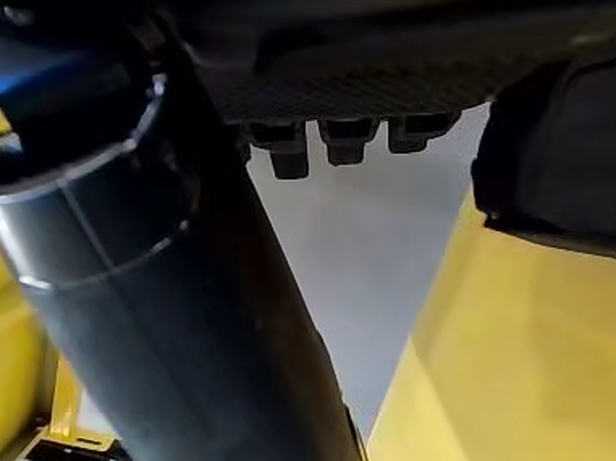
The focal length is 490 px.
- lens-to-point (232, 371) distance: 0.059 meters
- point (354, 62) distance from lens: 0.064 meters
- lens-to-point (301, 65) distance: 0.065 meters
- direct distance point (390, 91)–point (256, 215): 0.029 meters
